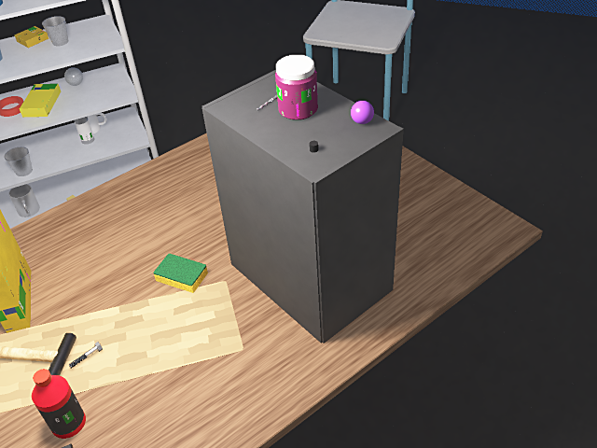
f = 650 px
The image puts the sponge seen at (x=180, y=273) at a depth of 1.54 metres.
Pixel (x=181, y=236) has a depth from the camera of 1.68 metres.
The bolt seen at (x=86, y=355) sits 1.40 metres from the camera.
Pixel (x=359, y=298) is at a depth of 1.41 metres.
